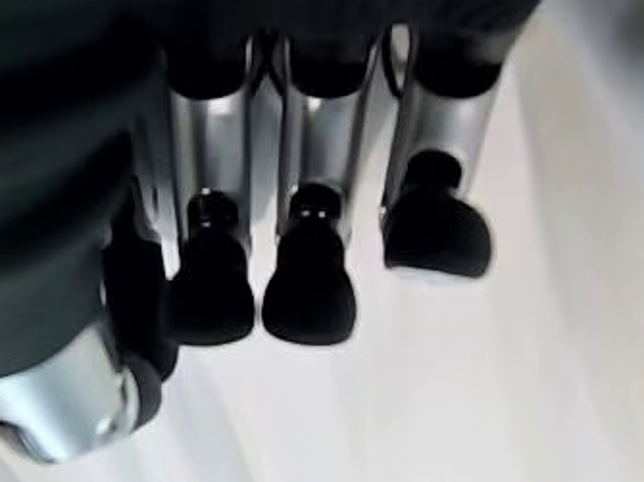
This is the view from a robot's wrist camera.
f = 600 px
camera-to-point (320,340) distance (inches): 4.4
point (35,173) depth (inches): 2.4
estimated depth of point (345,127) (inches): 4.4
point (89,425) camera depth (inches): 3.9
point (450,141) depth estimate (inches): 4.4
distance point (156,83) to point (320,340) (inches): 2.1
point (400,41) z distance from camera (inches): 4.6
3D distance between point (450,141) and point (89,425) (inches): 3.2
